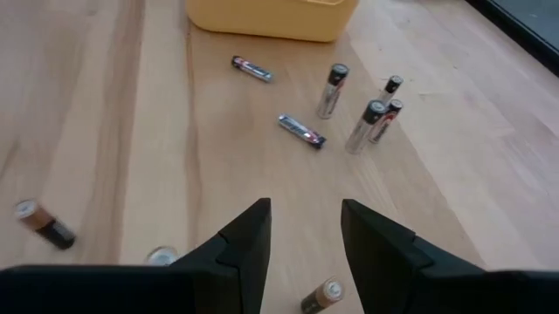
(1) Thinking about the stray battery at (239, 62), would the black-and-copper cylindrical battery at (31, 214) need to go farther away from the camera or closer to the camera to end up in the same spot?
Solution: Farther
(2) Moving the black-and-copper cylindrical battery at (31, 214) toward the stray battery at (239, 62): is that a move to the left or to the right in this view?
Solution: Right
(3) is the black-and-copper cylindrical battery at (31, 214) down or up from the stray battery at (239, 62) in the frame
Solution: Down
